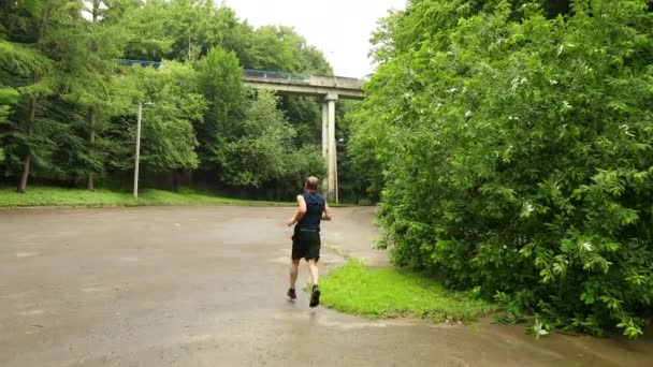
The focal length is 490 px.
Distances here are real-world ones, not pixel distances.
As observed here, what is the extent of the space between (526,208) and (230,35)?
5856 cm

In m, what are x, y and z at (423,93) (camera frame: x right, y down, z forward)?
(1.81, -1.67, 9.08)

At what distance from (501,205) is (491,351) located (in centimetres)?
235

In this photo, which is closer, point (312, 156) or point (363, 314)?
point (363, 314)

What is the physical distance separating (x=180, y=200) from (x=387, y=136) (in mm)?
29440

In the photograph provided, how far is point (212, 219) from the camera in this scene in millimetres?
21734

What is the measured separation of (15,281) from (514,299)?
806cm

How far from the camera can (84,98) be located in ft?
91.4

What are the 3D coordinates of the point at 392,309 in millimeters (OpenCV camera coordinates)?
(946, 1807, 6973)

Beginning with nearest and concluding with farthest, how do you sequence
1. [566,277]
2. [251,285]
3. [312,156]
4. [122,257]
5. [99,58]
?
[566,277]
[251,285]
[122,257]
[99,58]
[312,156]

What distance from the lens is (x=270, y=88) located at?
48.6 meters

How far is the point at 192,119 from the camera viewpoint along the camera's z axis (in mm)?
41781

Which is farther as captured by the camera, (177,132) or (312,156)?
(312,156)

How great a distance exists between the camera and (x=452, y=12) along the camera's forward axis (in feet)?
45.2

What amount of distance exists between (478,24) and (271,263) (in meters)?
6.42

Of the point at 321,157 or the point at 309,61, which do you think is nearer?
the point at 321,157

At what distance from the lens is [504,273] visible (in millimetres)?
7305

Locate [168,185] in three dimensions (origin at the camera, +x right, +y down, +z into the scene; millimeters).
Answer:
(-14029, 143, 43125)

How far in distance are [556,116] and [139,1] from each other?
108 feet

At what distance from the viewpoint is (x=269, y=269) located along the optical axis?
9.98 metres

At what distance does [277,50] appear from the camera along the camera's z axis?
6344 cm

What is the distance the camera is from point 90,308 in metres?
6.80

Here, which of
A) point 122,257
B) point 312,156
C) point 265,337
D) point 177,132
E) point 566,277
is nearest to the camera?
point 265,337
